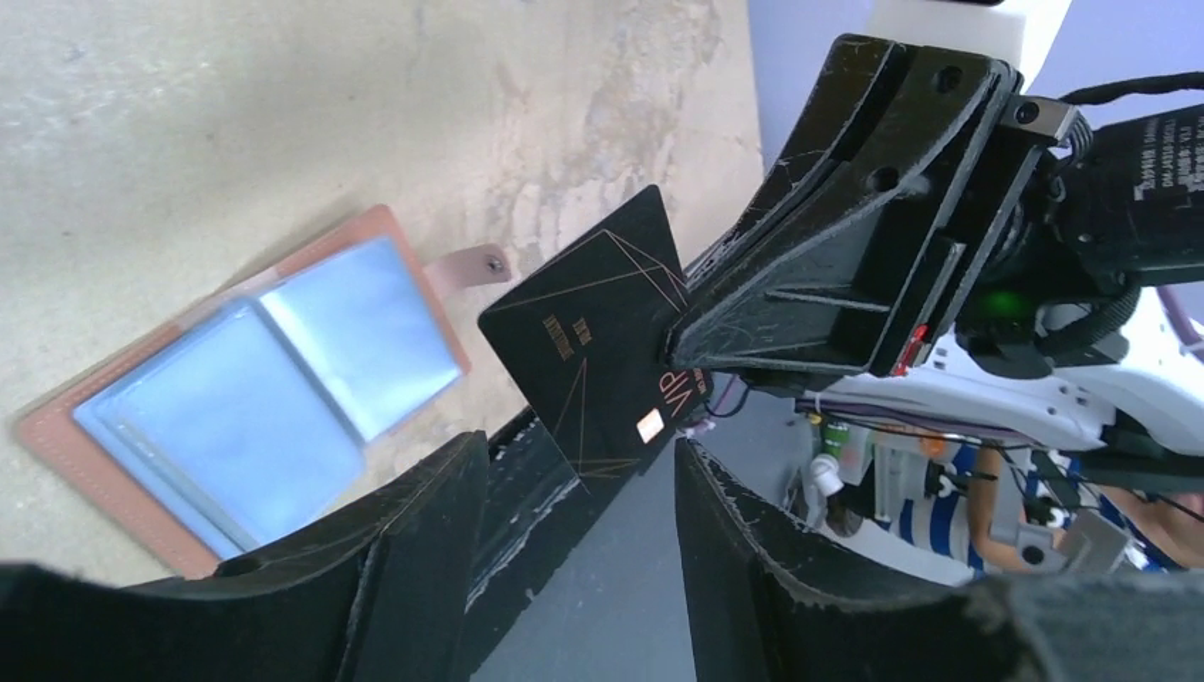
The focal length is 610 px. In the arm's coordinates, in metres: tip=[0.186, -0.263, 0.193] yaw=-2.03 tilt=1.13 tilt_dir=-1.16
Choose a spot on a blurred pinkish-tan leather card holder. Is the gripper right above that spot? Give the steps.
Blurred pinkish-tan leather card holder: pixel (242, 384)
Where the gripper would land: (245, 382)
Error right in the picture: about -0.002 m
Error up in the picture: about -0.001 m
Picture right, in the arm's axes = (cos(yaw), sin(yaw)) = (cos(-2.03), sin(-2.03)) = (-0.443, -0.896)
Picture up, in the arm's axes = (-sin(yaw), cos(yaw)) = (0.896, -0.443)
Move = error right * picture right + error up * picture up = -0.002 * (-0.443, -0.896) + (-0.001) * (0.896, -0.443) = (0.000, 0.002) m
New position = tip + move = (0.186, -0.263) + (0.000, 0.002) = (0.186, -0.261) m
Distance to move = sqrt(0.000^2 + 0.002^2) = 0.002 m
Lined up (within 0.02 m)? 0.002 < 0.02, so yes
